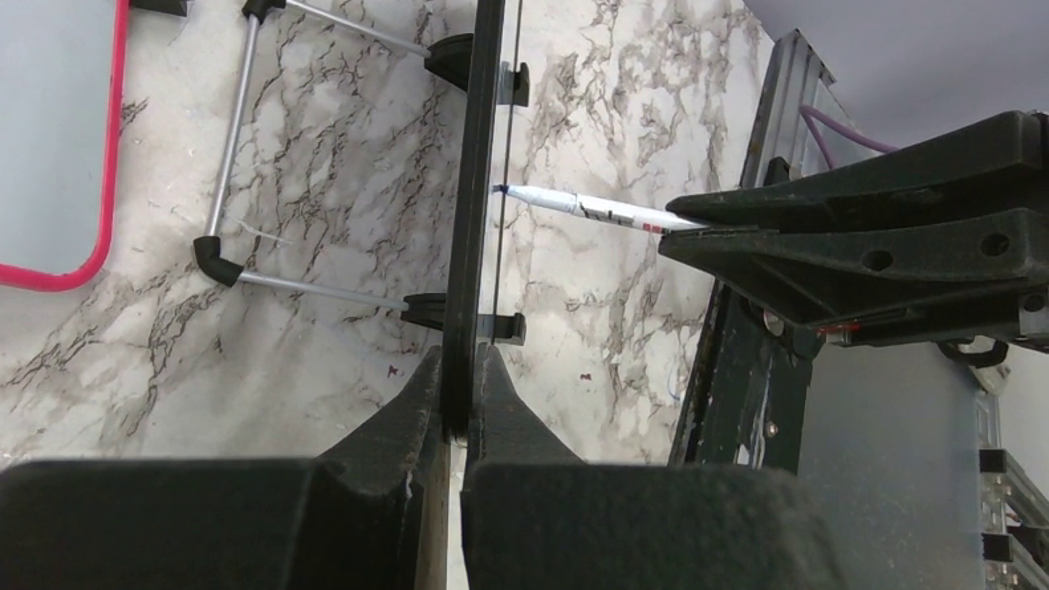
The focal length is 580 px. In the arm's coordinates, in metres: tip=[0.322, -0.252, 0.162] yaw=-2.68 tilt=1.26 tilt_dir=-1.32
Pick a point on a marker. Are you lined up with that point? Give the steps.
Marker: pixel (653, 220)
Where the gripper would land if lowered vertically: (300, 413)
Offset right in the picture ≈ 0.106 m
Offset up in the picture ≈ 0.077 m
Picture right, in the arm's axes = (cos(yaw), sin(yaw)) = (cos(-2.68), sin(-2.68)) = (-0.895, -0.445)
Picture up, in the arm's axes = (-sin(yaw), cos(yaw)) = (0.445, -0.895)
Move = offset right × picture right + offset up × picture up = 0.106 × (-0.895, -0.445) + 0.077 × (0.445, -0.895) = (-0.061, -0.116) m
Target = tip + move = (0.322, -0.252) + (-0.061, -0.116) = (0.261, -0.368) m
Distance to move = √((-0.061)² + (-0.116)²) = 0.131 m
Lined up (within 0.02 m)? 0.131 ≥ 0.02, so no
